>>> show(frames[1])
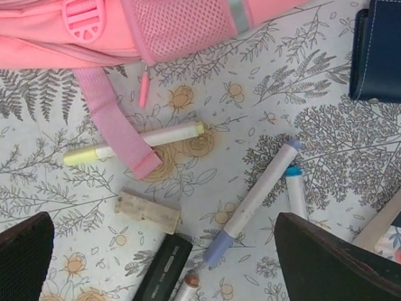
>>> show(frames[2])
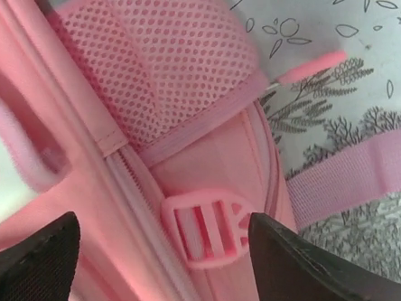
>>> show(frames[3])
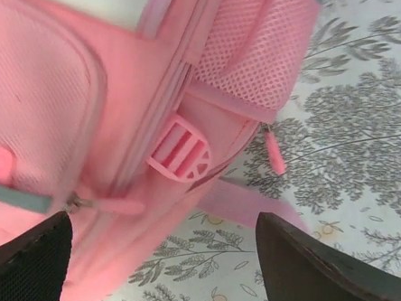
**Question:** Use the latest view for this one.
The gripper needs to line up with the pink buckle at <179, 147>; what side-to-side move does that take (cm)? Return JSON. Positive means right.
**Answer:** {"right_cm": 0.7}

